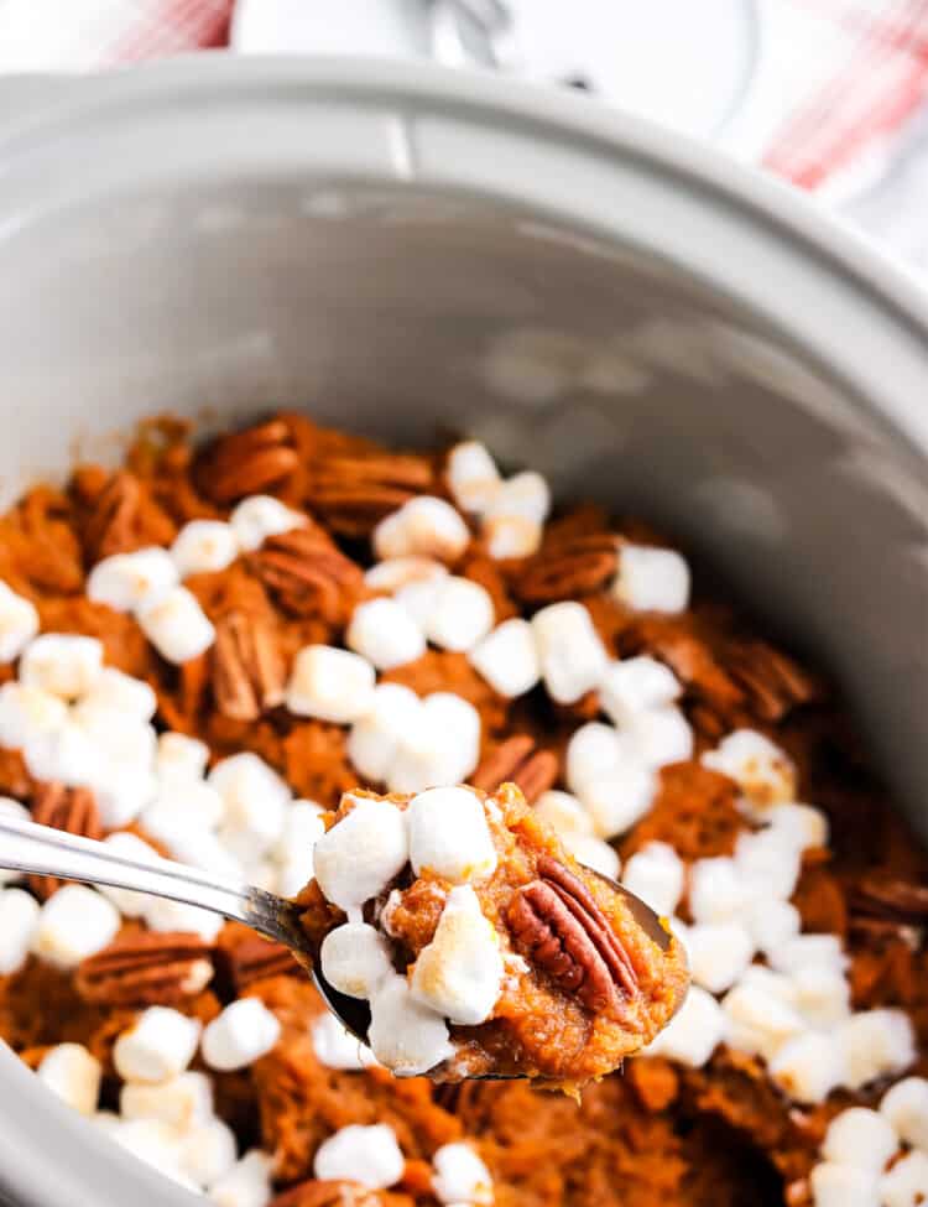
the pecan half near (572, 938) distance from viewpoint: 31.5 cm
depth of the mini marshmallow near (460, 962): 30.1 cm
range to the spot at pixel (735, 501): 41.7 cm
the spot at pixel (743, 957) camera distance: 38.8 cm
